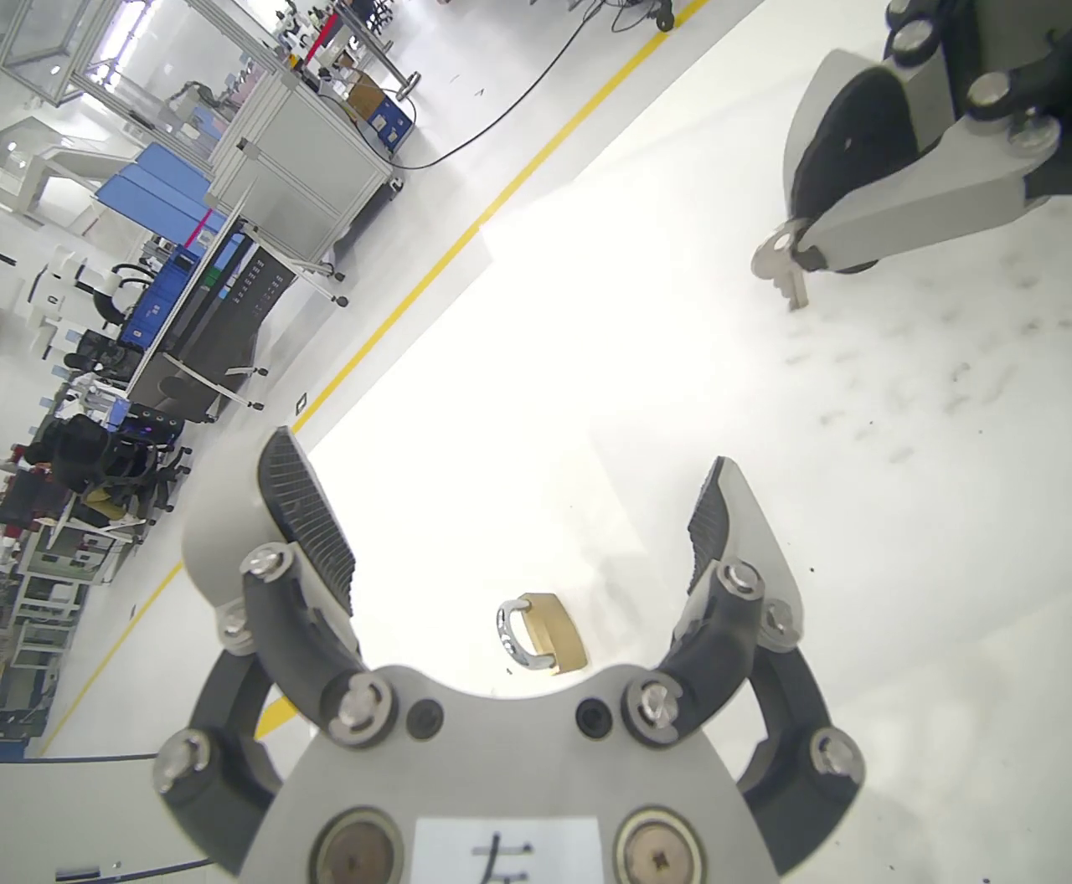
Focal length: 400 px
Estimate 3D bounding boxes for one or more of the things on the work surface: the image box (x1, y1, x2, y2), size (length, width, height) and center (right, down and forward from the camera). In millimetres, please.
- brass padlock: [497, 593, 588, 674], [41, 14, 59], [4, 103, 215] mm

